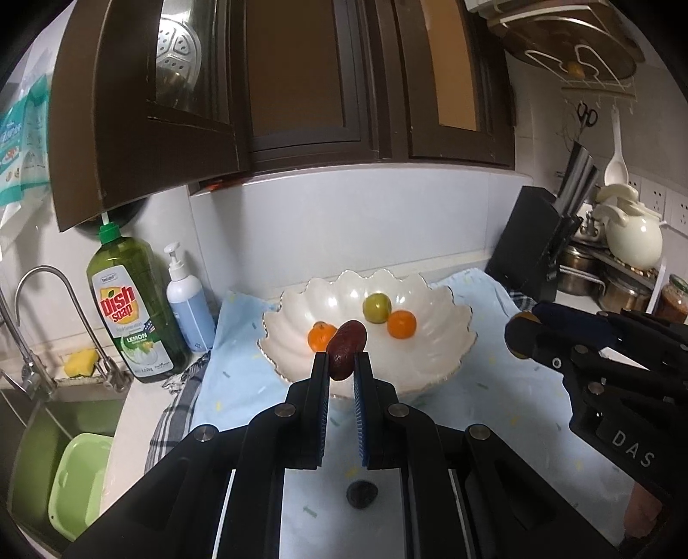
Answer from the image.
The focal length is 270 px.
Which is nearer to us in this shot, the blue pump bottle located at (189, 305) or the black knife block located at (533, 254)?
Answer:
The nearer to the camera, of the blue pump bottle located at (189, 305) and the black knife block located at (533, 254), is the blue pump bottle.
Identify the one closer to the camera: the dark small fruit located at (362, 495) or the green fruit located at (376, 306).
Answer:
In this photo, of the dark small fruit located at (362, 495) and the green fruit located at (376, 306), the one closer to the camera is the dark small fruit.
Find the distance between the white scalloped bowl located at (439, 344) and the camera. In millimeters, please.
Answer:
The estimated depth of the white scalloped bowl located at (439, 344) from the camera is 350 millimetres.
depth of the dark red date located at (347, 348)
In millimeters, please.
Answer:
The distance from the camera to the dark red date located at (347, 348) is 123 millimetres.
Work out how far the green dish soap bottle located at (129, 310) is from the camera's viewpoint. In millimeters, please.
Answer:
Measured from the camera, the green dish soap bottle located at (129, 310) is 278 millimetres away.
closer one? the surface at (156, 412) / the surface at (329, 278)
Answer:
The surface at (156, 412) and the surface at (329, 278) differ in depth, and the closer of them is the surface at (156, 412).
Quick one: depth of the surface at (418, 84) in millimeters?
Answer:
The camera sees the surface at (418, 84) at a depth of 411 millimetres.
